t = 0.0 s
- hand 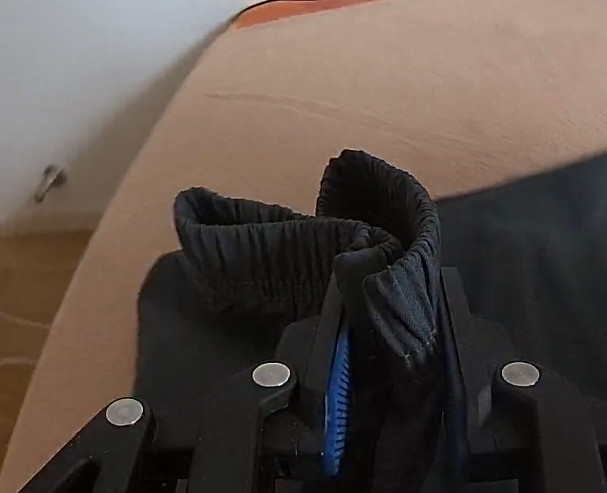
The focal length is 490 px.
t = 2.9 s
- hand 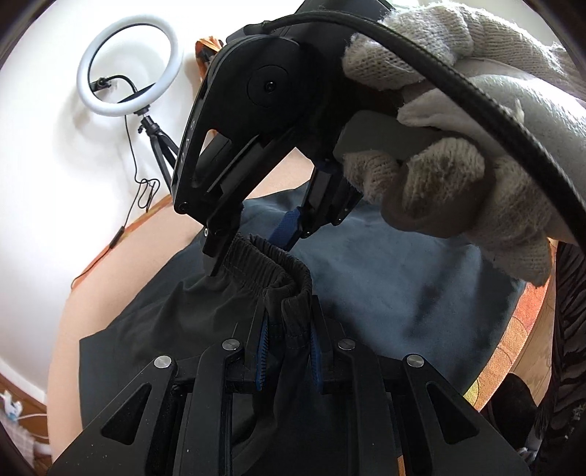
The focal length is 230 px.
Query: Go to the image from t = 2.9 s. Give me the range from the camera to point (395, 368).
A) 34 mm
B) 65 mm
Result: B
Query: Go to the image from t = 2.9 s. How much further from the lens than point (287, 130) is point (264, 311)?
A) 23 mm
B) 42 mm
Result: A
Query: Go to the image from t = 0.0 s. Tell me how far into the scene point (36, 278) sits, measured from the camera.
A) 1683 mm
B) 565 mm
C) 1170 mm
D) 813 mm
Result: D
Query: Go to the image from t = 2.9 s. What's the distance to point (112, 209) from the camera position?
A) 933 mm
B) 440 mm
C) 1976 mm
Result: B
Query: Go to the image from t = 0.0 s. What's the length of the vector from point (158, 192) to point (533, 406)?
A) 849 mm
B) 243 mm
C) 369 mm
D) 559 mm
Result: B
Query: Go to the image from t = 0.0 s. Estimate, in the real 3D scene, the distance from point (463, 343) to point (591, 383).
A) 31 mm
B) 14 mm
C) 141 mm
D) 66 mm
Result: D
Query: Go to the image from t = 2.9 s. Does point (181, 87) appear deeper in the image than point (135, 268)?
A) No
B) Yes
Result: B
